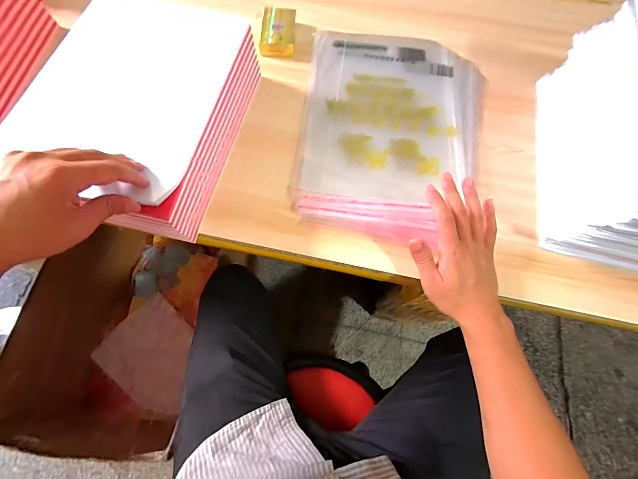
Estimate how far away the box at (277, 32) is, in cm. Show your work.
Endpoints: (277, 7), (277, 58)
Physical size ≈ 8.5 cm
Size in the image = 58 − 7 = 51 px
Focal length ≈ 320 px
Depth = focal length × physical size / size in the image = 320 × 8.5 / 51 = 53.3 cm
